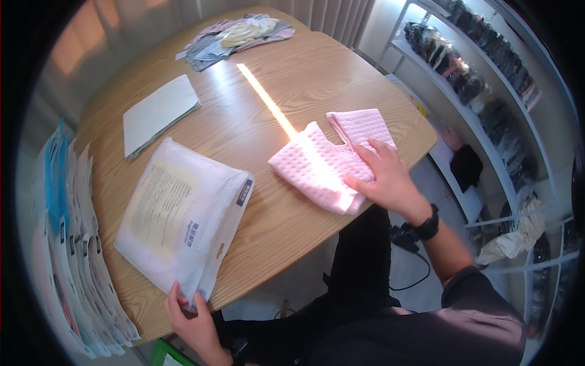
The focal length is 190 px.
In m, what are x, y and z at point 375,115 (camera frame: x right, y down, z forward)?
(0.171, -0.175, 0.389)

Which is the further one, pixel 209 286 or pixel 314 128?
pixel 314 128

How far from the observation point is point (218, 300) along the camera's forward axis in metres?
0.273

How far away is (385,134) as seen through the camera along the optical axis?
1.249 feet

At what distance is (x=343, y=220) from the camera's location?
33.6cm

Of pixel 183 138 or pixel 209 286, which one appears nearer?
pixel 209 286

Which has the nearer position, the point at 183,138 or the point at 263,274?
the point at 263,274

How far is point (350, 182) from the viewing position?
0.331 meters

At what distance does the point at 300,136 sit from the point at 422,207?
261mm

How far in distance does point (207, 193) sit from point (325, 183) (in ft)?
0.662

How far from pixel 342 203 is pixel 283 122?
210mm

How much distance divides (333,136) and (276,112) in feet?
0.447

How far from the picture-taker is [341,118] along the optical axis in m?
0.370

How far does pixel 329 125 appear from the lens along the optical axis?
0.389 meters

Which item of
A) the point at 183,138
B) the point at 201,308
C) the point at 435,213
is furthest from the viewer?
the point at 183,138

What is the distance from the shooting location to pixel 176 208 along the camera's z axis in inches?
10.57

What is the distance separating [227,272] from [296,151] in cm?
25.2

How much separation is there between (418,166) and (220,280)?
1.401m

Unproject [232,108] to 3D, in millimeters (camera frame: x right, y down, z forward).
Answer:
(-162, -188, 381)

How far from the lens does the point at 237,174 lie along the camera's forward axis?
31.2 centimetres

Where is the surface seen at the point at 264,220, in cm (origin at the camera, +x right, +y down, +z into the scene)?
(-6.8, 5.3, 32.4)

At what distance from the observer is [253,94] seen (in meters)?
0.396

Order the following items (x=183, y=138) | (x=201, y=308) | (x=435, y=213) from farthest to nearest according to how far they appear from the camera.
(x=183, y=138), (x=435, y=213), (x=201, y=308)
